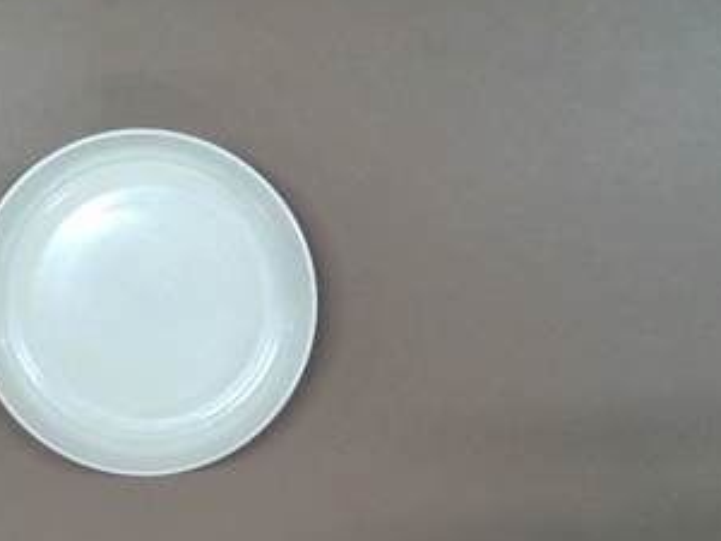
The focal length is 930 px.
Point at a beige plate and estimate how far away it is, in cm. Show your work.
Position in the image: (142, 301)
Endpoints: (144, 131), (144, 474)
Size in the image = 474 - 131 = 343 px
Physical size ~ 20.0 cm
Depth = focal length * physical size / size in the image = 930 * 20.0 / 343 = 54.2 cm
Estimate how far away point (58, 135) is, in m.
0.545
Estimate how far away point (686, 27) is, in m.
0.532
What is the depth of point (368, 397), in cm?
56.3
